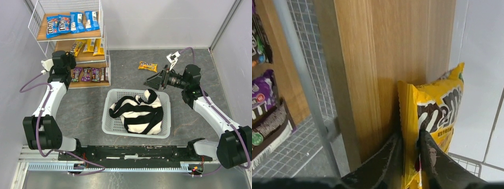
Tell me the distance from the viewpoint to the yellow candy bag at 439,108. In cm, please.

The camera is separated from the yellow candy bag at 439,108 by 15.7 cm.

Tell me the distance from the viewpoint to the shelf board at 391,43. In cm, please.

The camera is separated from the shelf board at 391,43 by 11.8 cm.

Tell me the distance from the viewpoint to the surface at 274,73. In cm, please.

The camera is separated from the surface at 274,73 by 31.9 cm.

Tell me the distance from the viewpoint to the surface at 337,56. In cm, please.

The camera is separated from the surface at 337,56 by 8.6 cm.

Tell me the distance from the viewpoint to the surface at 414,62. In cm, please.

The camera is separated from the surface at 414,62 by 15.5 cm.

